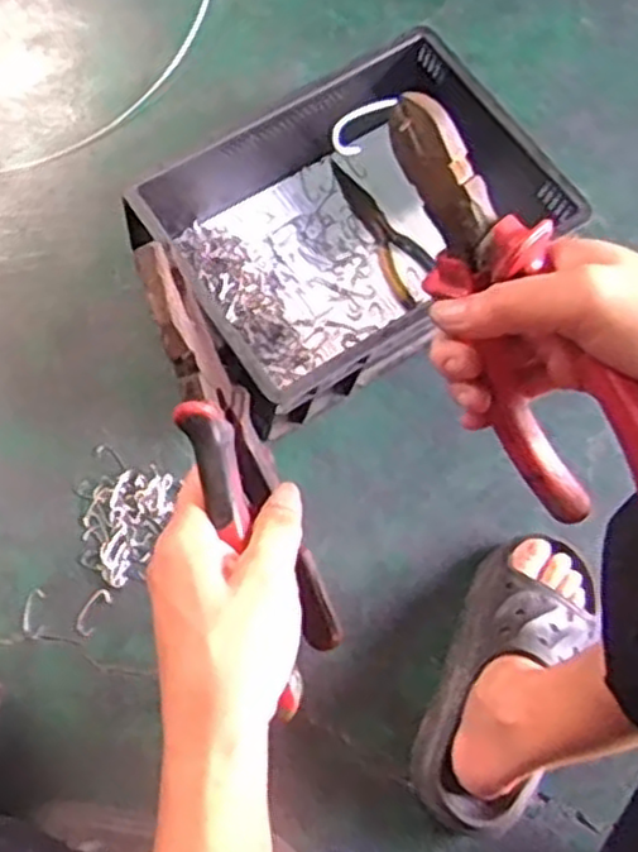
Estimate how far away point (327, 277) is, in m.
0.744
